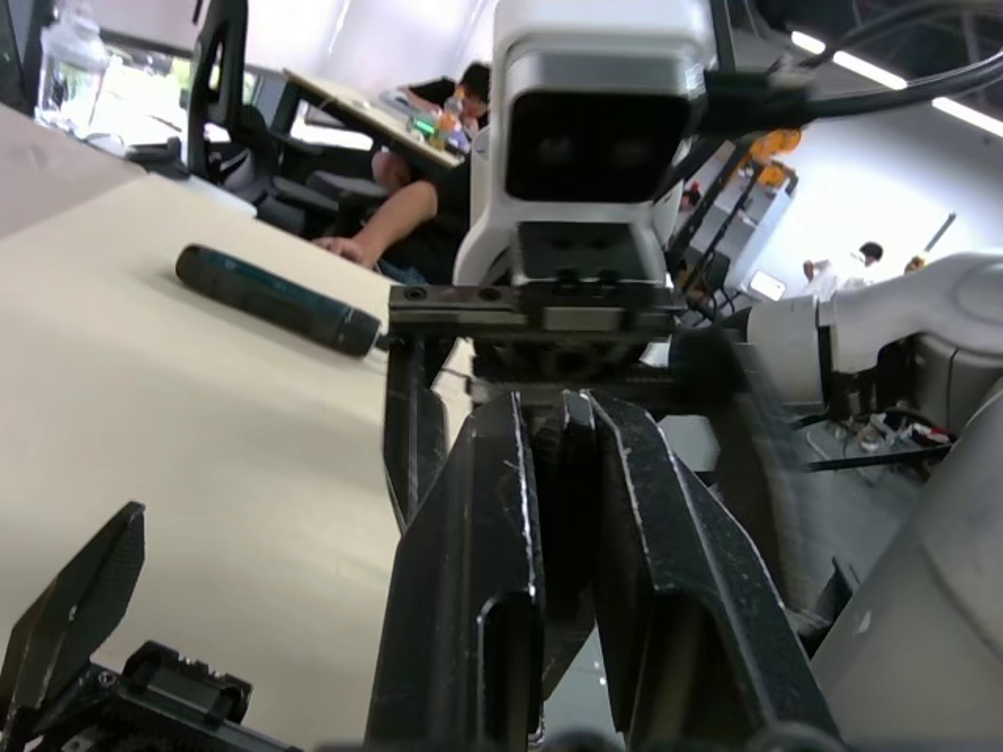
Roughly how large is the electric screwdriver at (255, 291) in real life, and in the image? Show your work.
True span ~ 16.9 cm
Endpoints: (177, 259), (375, 341)
Span in pixels = sqrt((375 - 177)**2 + (341 - 259)**2) = 214 px
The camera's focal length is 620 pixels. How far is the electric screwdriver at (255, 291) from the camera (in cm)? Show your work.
Depth = focal length * true span / span in pixels = 620 * 16.9 / 214 = 49.0 cm
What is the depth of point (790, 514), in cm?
11.6
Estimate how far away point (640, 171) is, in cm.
14.6
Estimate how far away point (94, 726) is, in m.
0.157
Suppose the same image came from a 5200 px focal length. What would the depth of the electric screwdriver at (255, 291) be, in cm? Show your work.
Depth = focal length * true span / span in pixels = 5200 * 16.9 / 214 = 410.7 cm
